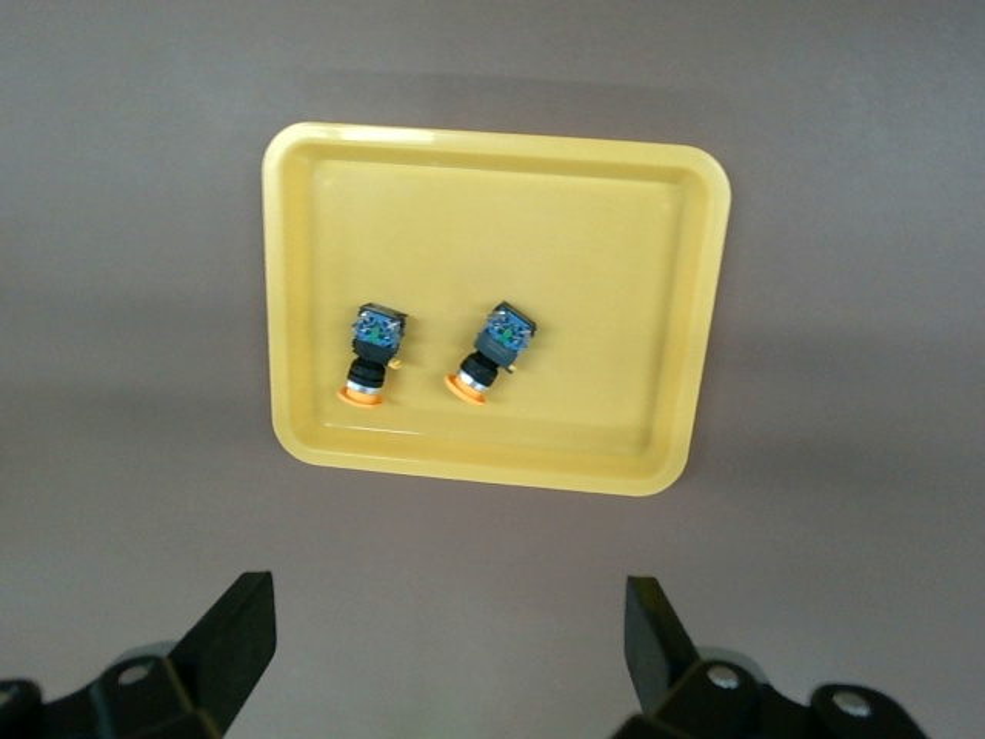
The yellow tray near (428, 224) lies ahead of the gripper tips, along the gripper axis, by 0.31 m.
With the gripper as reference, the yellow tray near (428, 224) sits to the left.
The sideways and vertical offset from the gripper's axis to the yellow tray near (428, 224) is 0.04 m to the left and 0.14 m up.
